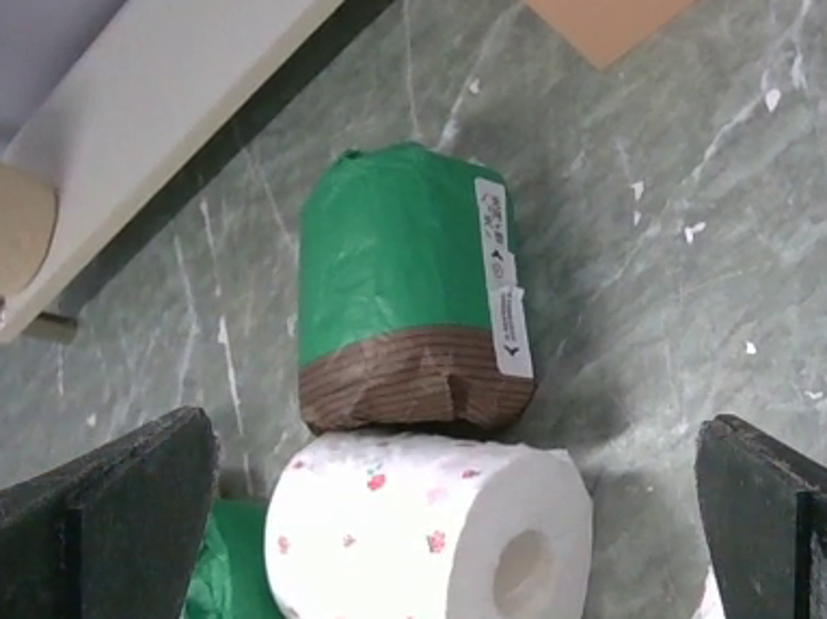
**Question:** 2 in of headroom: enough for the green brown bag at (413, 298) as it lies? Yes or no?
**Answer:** no

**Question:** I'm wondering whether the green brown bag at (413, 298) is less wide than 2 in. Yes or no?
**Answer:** no

